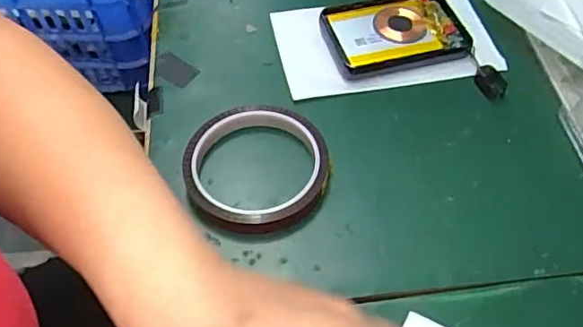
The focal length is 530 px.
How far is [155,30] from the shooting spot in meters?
0.441

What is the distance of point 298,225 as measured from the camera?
33.1 centimetres

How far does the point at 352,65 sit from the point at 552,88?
14.9 centimetres

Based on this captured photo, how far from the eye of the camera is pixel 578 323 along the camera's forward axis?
0.961ft

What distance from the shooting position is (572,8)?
390 mm

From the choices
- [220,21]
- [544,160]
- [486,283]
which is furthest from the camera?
[220,21]

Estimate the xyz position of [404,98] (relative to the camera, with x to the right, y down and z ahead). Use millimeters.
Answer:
(83, -49, 392)

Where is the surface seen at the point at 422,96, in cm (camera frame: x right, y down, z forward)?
(9.7, -5.0, 39.4)

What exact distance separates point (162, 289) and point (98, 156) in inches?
3.21

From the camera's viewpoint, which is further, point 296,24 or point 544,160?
point 296,24

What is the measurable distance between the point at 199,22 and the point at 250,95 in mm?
94

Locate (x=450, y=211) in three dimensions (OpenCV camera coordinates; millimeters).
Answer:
(101, 31, 337)

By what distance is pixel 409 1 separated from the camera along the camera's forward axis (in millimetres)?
433

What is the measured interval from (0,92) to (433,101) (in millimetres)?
278

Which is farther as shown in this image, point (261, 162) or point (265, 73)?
point (265, 73)

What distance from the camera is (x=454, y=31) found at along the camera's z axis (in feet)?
1.382

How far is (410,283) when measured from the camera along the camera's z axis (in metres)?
0.310

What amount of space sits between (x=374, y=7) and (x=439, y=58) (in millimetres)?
68

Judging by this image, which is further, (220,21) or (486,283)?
(220,21)

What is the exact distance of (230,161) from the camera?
0.361 m

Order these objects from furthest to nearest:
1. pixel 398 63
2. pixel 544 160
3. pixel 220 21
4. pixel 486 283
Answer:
pixel 220 21, pixel 398 63, pixel 544 160, pixel 486 283

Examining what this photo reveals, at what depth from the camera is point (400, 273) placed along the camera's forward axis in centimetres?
31.4

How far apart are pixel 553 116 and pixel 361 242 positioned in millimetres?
173
